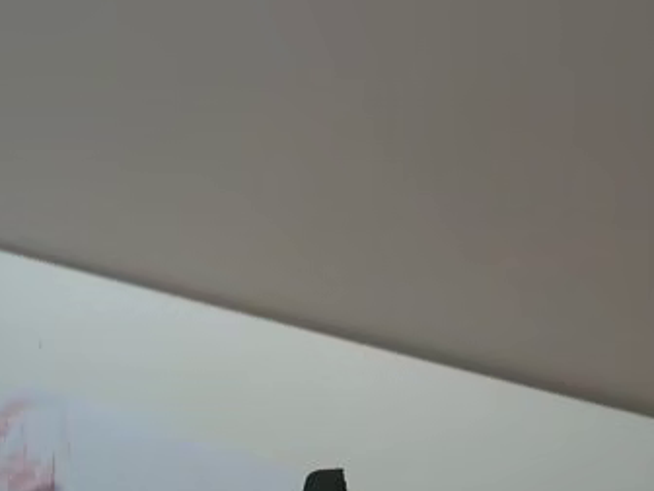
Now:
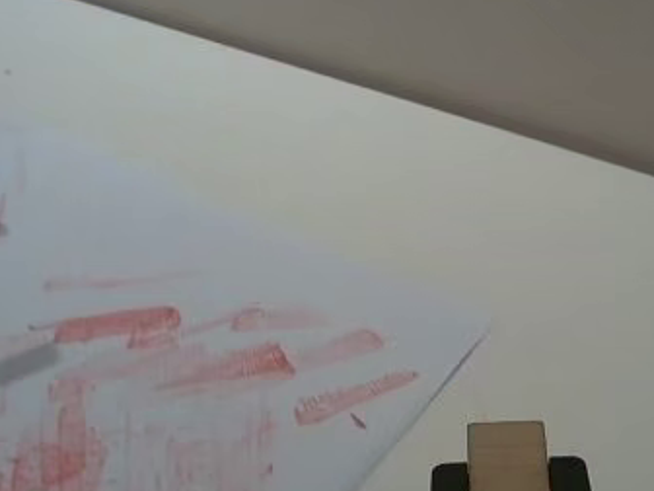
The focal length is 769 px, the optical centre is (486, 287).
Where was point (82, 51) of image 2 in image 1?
[102, 323]
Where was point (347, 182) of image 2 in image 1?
[335, 423]
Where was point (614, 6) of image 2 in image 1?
[534, 278]
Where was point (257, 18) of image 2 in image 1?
[250, 287]
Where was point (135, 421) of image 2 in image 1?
out of view
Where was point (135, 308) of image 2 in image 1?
out of view
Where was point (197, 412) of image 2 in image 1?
out of view
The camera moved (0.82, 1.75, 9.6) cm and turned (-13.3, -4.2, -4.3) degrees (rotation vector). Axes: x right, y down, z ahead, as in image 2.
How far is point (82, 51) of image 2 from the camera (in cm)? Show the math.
Match in image 1: (102, 323)
Lens distortion: small
Corrected for the turn = (102, 323) rotated by (13.3, 4.2, 4.3) degrees = (168, 118)
Disparity in x = 168 − 82 = 86 px
Pixels from centre = 168 − 486 = -318 px
Depth = (focal length × move right − pixels from centre × move ahead) ÷ disparity = (769 × 0.82 − (-318) × 9.6) ÷ 86 = (630.58 − (-3052.8)) ÷ 86 = 3683.38 ÷ 86 = 42.8 cm
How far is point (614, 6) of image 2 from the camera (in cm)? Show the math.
Match in image 1: (534, 278)
Lens distortion: small
Corrected for the turn = (534, 278) rotated by (13.3, 4.2, 4.3) degrees = (601, 101)
Disparity in y = 101 − 6 = 95 px
Pixels from centre = 101 − 287 = -186 px
Depth = (focal length × move down − pixels from centre × move ahead) ÷ disparity = (769 × 1.75 − (-186) × 9.6) ÷ 95 = (1345.75 − (-1785.6)) ÷ 95 = 3131.35 ÷ 95 = 33.0 cm
